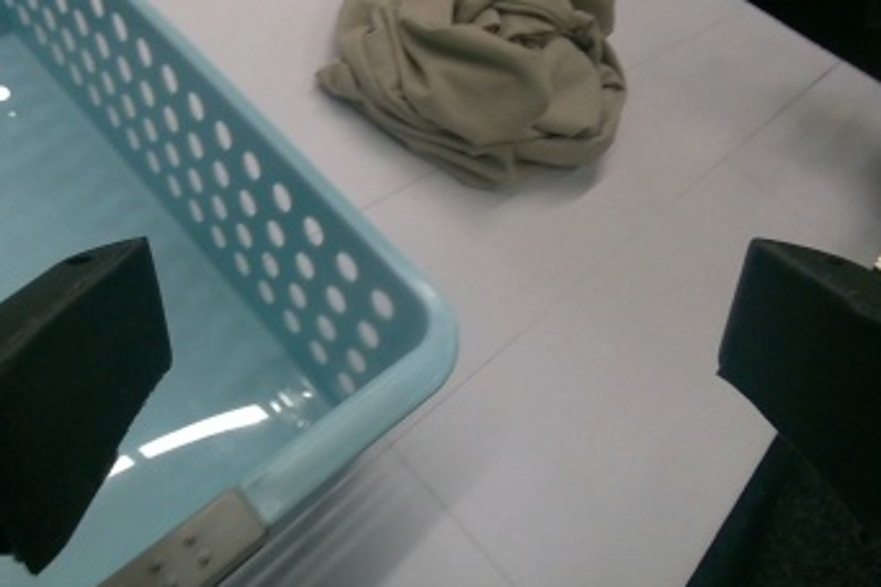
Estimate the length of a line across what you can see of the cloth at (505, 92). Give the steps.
Physical span ≈ 16.9 cm
Endpoints: (328, 92), (624, 92)
Span in the image = 624 − 328 = 296 px
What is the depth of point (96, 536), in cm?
16.6
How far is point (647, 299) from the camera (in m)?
0.276
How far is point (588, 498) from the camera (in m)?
0.211
